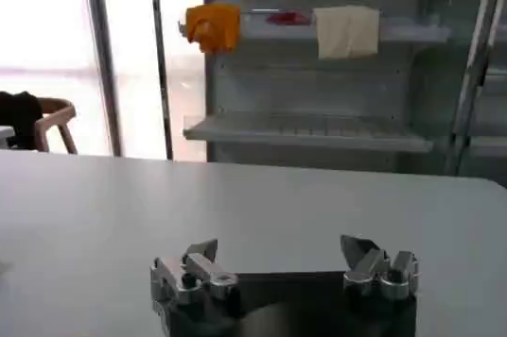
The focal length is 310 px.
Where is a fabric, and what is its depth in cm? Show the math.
Pixel: (347, 23)
Edge pixels: (317, 34), (379, 29)
Size in the image = √((379 − 317)² + (34 − 29)²) = 62 px
True size ≈ 19.7 cm
Distance from the camera = focal length × true size ÷ size in the image = 310 × 19.7 ÷ 62 = 98.5 cm
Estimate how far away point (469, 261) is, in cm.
33.7
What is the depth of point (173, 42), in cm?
165.0
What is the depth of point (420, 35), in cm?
100.2
